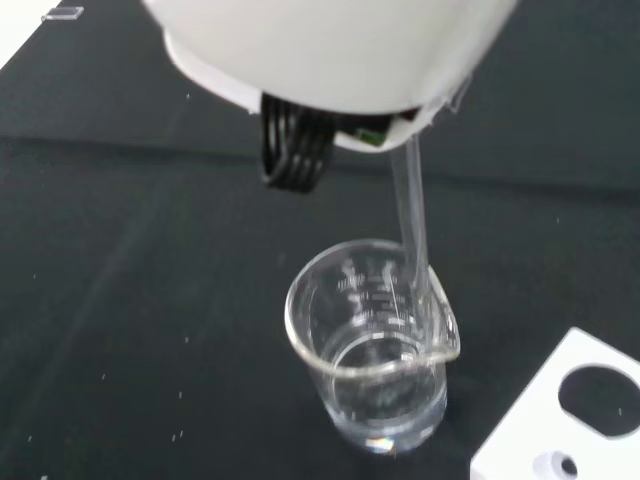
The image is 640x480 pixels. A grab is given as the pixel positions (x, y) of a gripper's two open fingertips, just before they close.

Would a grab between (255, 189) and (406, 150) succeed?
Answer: No

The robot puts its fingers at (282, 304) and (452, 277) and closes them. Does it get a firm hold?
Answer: Yes

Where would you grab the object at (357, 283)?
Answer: [[284, 316], [454, 294]]

